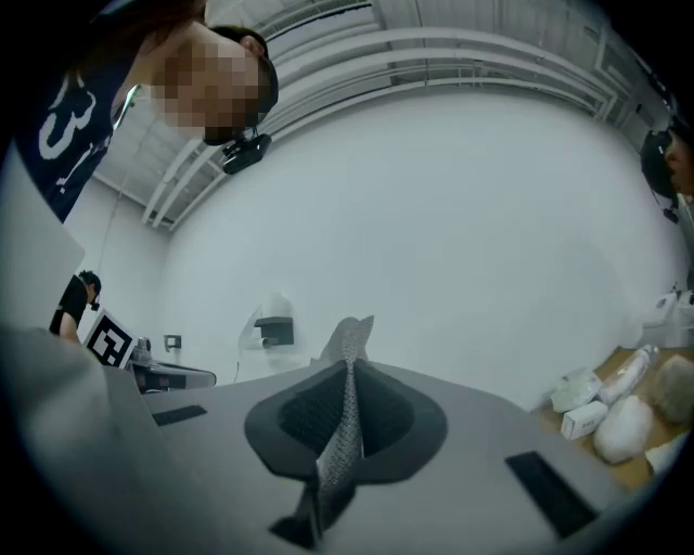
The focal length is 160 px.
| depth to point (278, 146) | 111 cm |
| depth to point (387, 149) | 68 cm |
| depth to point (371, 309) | 52 cm |
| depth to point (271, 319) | 54 cm |
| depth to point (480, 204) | 47 cm |
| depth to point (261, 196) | 94 cm |
